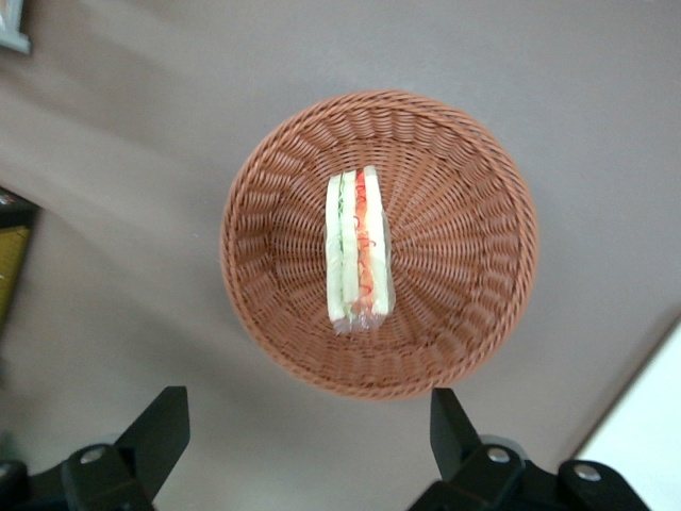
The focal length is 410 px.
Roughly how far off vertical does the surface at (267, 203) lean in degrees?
30
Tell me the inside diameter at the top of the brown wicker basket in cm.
27.3
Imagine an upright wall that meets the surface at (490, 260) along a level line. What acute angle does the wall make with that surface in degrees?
28
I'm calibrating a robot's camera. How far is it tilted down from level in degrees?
77
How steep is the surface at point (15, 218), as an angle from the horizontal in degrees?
87
